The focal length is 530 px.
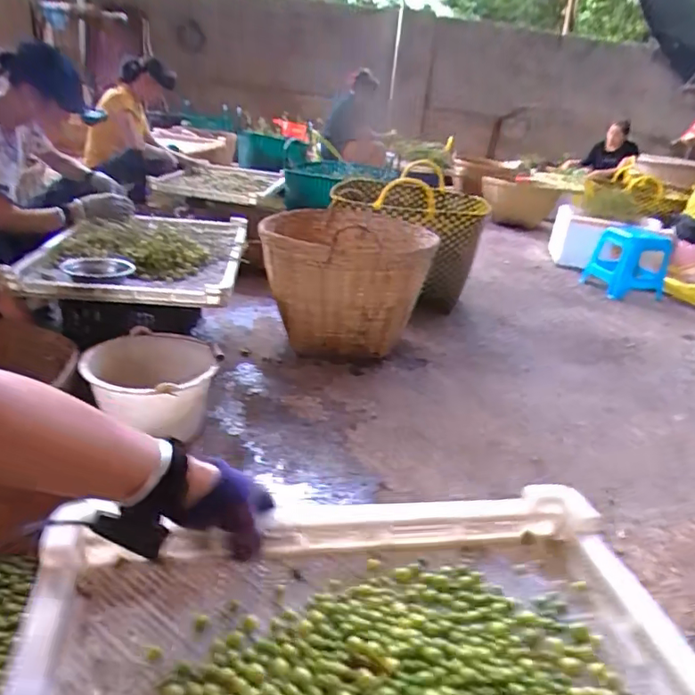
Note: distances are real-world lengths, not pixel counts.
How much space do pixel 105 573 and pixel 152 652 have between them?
105 millimetres

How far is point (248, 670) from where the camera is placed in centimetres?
46.0

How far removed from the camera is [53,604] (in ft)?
1.469

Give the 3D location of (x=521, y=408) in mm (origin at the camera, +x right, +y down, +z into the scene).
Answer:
(521, 183, 1592)

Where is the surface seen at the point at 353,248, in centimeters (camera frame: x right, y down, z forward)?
(2.2, -37.5, 200.7)

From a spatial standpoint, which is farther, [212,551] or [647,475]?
[647,475]

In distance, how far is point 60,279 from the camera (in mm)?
1412

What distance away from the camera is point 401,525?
61.9 cm

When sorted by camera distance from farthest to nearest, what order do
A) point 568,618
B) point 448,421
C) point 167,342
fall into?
1. point 448,421
2. point 167,342
3. point 568,618

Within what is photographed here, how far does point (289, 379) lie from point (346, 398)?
22.7 centimetres

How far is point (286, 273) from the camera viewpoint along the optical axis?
1.680 m

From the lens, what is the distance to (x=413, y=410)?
1.608 meters

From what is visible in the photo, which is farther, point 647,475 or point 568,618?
point 647,475

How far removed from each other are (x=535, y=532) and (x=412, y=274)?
1066mm

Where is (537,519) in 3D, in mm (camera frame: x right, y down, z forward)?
(234, 213, 656)

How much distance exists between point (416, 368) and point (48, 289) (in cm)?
116.5

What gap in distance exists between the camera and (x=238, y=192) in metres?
2.675

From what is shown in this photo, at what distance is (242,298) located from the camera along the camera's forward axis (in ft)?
7.669

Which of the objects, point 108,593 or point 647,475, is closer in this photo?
point 108,593

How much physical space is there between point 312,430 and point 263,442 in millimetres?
148

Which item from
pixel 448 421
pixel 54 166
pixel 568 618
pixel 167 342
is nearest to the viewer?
pixel 568 618

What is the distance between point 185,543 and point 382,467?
2.782 feet

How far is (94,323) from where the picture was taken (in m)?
1.856
